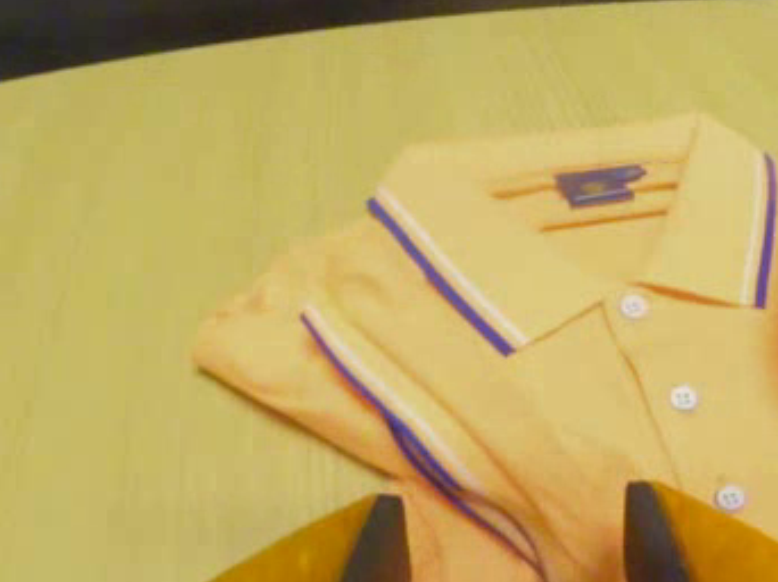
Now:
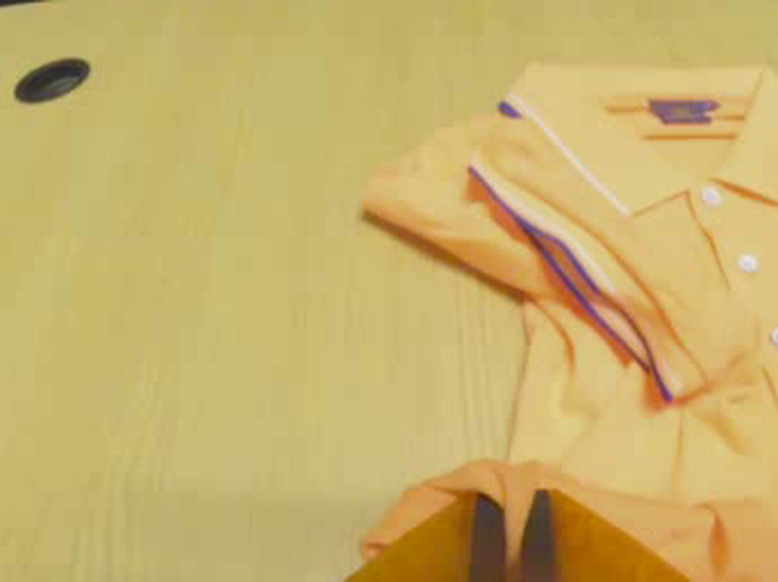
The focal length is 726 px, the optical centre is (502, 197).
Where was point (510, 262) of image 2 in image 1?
[358, 436]
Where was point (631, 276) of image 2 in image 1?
[512, 459]
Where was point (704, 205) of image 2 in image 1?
[624, 319]
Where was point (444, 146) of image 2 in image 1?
[293, 271]
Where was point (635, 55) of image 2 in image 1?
[539, 113]
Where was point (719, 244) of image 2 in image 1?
[646, 373]
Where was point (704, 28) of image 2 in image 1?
[622, 65]
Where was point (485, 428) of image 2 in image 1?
out of view
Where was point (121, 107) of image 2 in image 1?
out of view
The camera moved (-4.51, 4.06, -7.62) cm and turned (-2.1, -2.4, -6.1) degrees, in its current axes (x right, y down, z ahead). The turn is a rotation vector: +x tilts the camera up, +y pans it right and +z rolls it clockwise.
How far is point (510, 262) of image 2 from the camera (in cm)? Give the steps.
In image 1: (358, 436)
Lens distortion: too large to triangulate
Estimated depth ≈ 28.8 cm
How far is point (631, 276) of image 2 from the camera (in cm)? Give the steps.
In image 1: (512, 459)
Lens distortion: too large to triangulate
Estimated depth ≈ 26.4 cm
